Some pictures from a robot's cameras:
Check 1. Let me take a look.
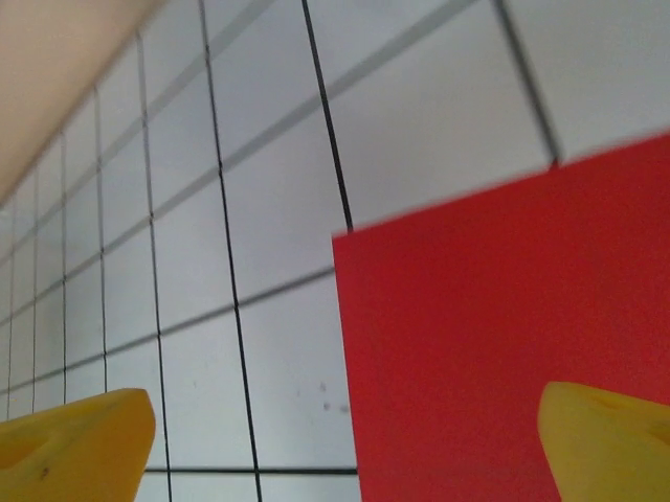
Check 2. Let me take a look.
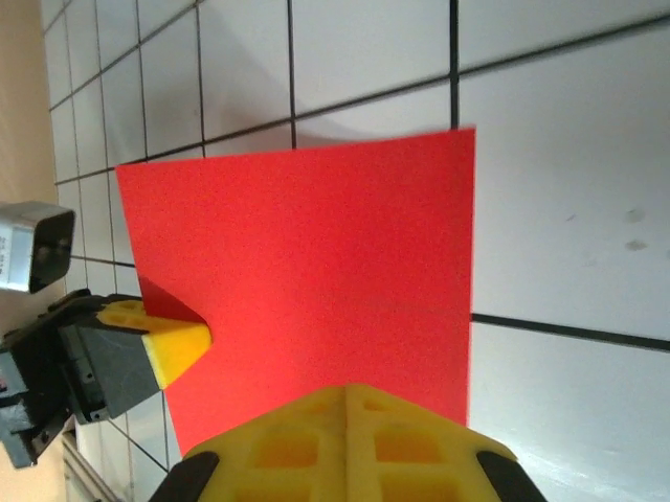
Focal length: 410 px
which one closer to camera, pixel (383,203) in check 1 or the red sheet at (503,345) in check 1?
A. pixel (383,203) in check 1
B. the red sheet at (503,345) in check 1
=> B
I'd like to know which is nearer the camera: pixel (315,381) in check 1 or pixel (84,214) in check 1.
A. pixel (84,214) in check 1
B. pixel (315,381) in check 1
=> B
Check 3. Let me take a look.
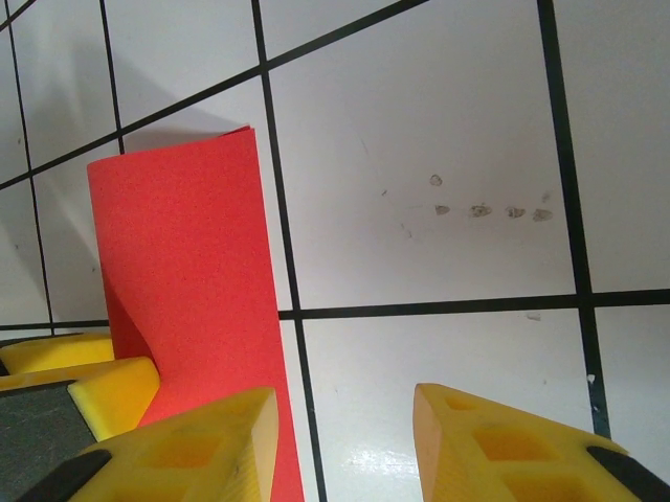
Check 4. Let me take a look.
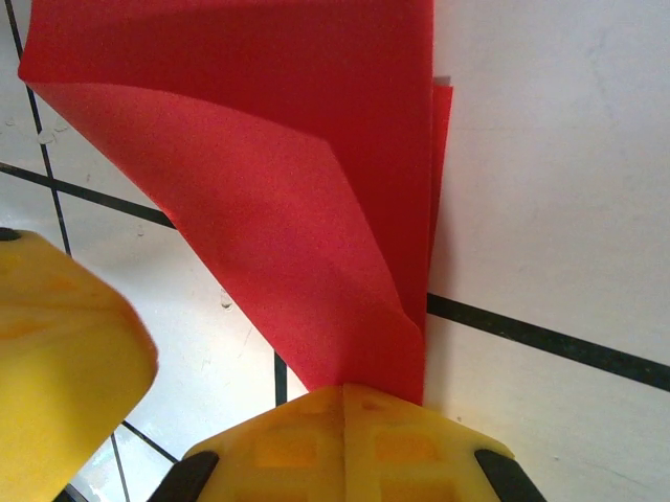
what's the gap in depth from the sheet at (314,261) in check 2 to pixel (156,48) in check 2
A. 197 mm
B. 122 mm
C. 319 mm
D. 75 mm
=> B
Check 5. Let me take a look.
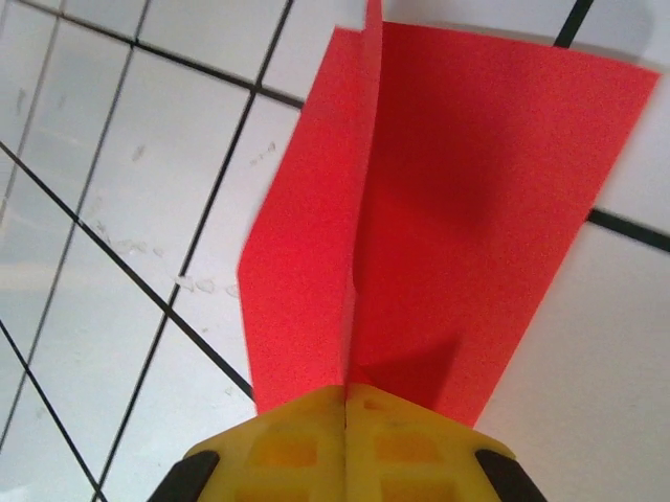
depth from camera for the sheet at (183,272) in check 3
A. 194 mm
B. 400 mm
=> A
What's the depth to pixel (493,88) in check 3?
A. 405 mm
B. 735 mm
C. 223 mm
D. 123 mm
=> D
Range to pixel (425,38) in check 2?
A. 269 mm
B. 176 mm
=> B
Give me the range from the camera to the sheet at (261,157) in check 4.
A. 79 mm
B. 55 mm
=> A
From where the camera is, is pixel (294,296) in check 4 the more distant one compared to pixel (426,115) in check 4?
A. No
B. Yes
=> B
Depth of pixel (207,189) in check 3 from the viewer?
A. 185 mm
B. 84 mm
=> A
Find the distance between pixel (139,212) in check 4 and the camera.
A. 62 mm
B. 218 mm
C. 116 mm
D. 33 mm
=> C
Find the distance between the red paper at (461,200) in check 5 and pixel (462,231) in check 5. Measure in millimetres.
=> 9 mm.
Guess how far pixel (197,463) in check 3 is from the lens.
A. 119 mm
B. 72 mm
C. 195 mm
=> B
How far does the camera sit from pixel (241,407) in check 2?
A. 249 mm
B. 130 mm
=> A
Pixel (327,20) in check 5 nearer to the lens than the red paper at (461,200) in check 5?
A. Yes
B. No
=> B
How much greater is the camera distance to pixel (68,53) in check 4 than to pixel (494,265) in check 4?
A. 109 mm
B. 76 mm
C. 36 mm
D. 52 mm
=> C
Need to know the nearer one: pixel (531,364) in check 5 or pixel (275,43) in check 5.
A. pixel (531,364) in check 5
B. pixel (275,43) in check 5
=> A
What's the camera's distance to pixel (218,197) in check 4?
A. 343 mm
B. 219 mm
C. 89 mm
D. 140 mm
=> C
